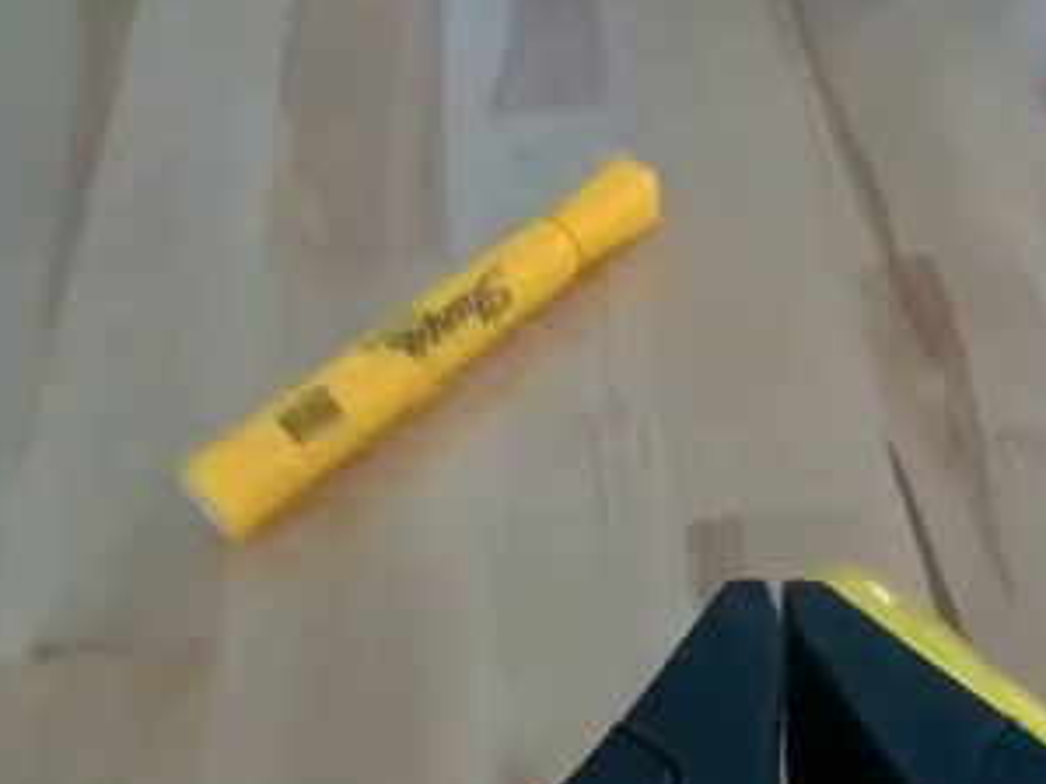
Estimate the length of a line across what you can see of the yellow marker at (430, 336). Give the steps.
True size: about 11.9 cm
Edge pixels: (205, 506), (650, 172)
Size in the image = sqrt((650 - 205)^2 + (506 - 172)^2) = 556 px
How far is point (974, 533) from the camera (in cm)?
22.1
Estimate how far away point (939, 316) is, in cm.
25.4
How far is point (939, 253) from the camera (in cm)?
26.5
